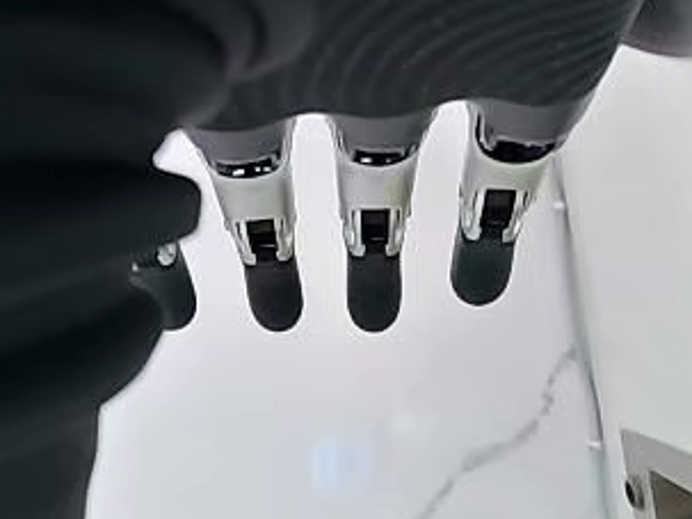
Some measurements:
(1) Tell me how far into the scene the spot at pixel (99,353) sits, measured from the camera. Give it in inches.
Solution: around 2.4 in
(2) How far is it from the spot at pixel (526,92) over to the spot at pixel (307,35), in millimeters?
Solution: around 36 mm
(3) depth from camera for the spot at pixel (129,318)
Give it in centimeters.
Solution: around 6.5 cm
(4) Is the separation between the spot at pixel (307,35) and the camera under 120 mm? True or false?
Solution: true
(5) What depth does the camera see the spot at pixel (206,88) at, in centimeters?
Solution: around 6.8 cm
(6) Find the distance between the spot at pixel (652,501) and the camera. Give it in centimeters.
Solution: around 49.6 cm
